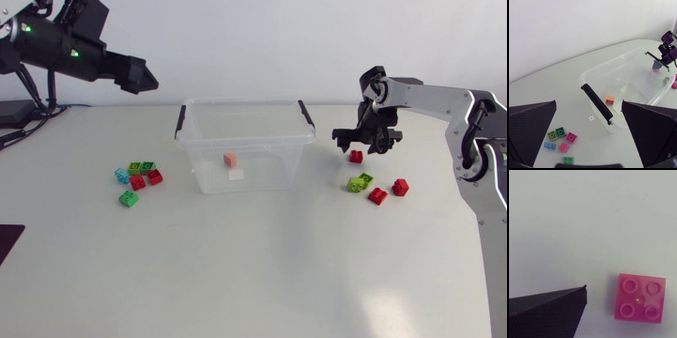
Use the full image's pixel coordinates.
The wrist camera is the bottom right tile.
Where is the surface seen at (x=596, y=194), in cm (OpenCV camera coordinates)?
(0.2, -5.1, 15.5)

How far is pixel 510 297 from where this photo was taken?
0.15 metres

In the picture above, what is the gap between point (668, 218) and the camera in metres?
0.14

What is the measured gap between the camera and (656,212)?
143 millimetres

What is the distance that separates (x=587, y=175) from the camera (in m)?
0.16

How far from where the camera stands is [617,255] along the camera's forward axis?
5.55 inches

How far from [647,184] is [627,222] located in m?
0.04

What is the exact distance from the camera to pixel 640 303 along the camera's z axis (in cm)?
11.1

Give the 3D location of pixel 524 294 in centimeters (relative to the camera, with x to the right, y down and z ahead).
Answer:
(-6.0, 3.4, 14.8)

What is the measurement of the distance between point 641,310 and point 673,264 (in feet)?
0.16

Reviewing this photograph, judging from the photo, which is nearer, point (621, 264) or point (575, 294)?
point (575, 294)

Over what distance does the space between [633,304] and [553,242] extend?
8.2cm

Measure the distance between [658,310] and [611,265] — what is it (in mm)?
50

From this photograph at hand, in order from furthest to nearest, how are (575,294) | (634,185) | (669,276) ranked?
(634,185) > (669,276) > (575,294)

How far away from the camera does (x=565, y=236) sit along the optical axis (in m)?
0.15

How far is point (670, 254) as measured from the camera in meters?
0.13
